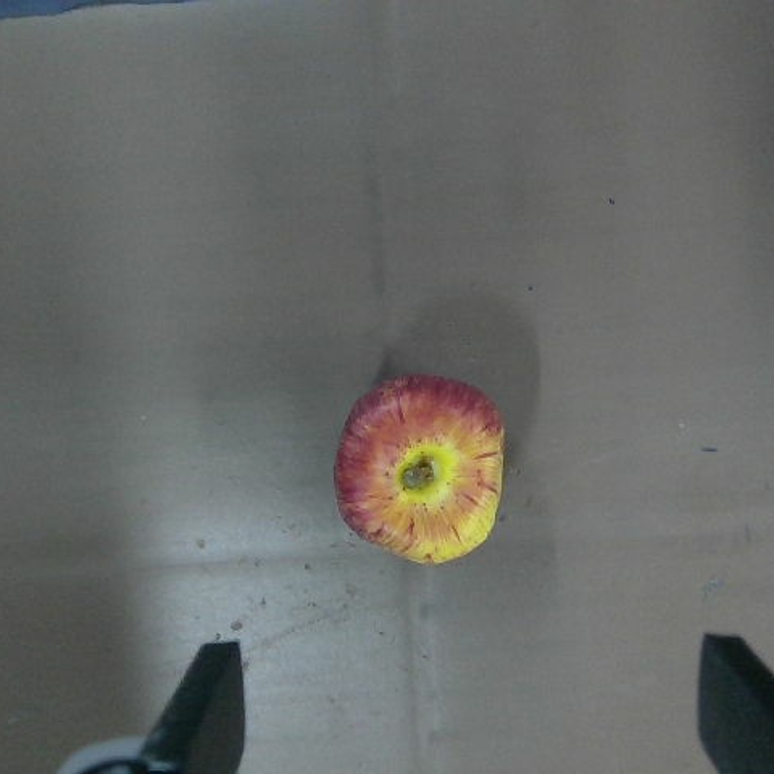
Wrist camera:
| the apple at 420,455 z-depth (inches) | 10.5 |
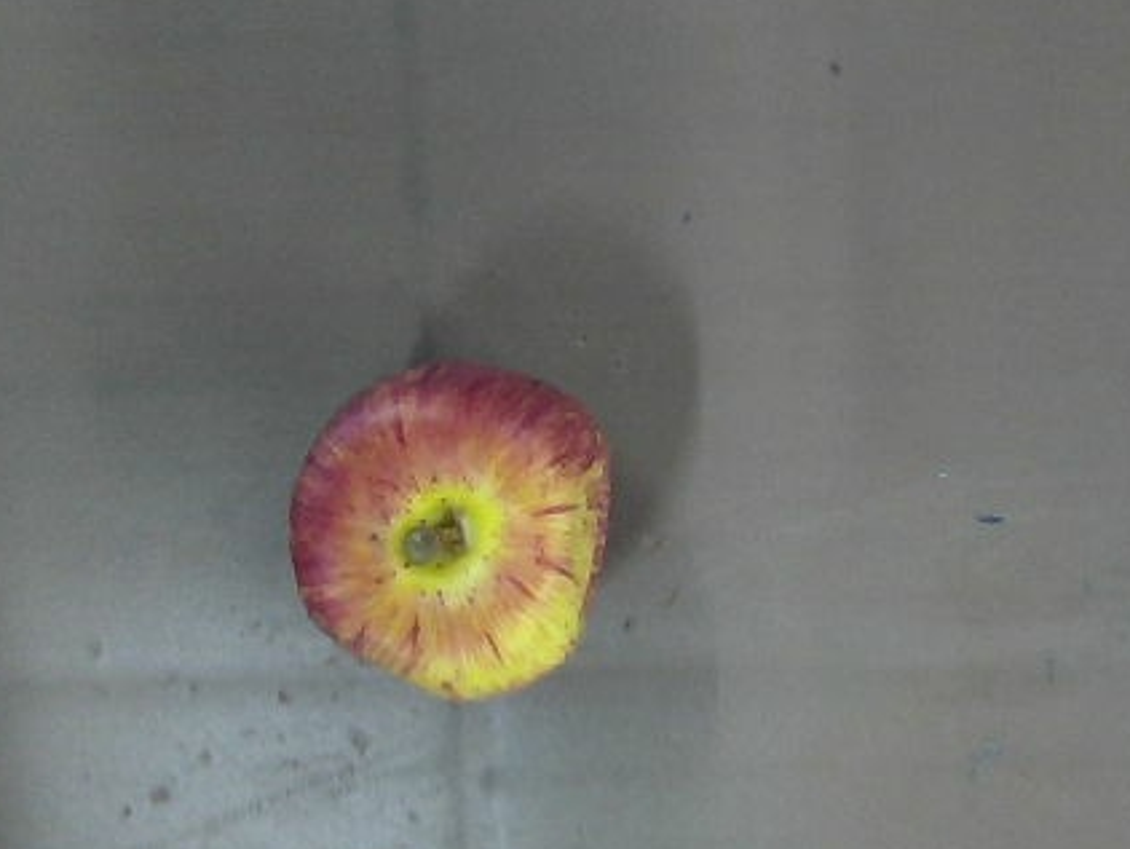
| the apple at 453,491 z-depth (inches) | 9.6 |
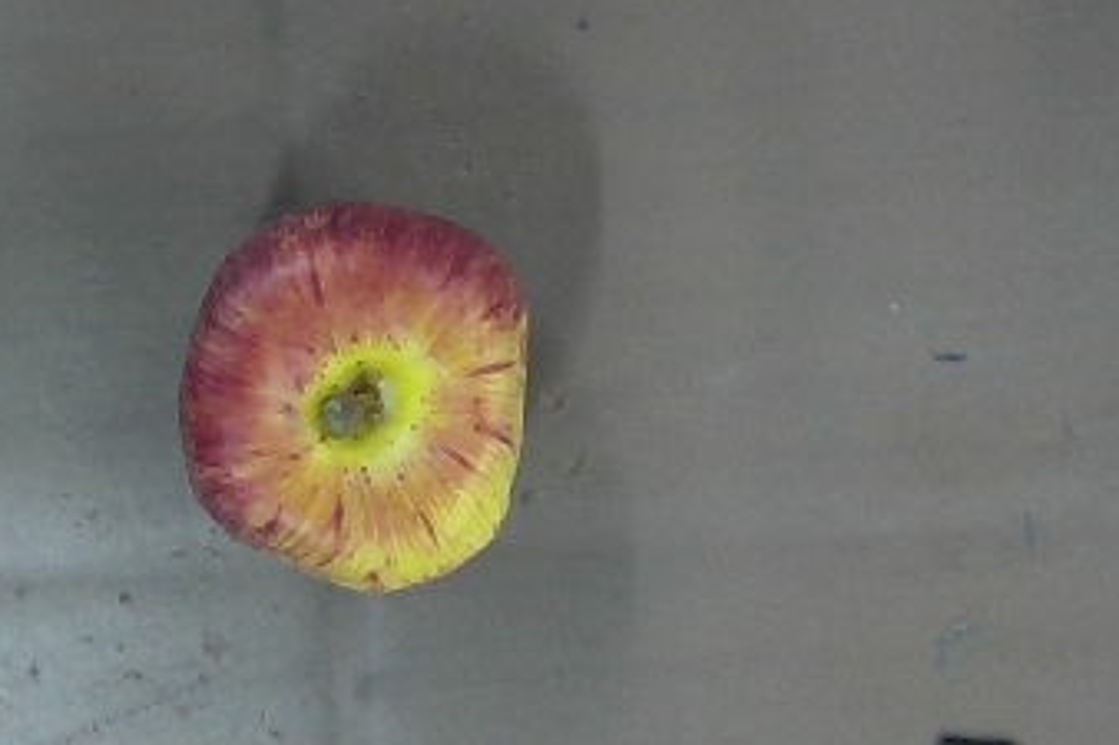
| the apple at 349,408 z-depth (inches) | 10.3 |
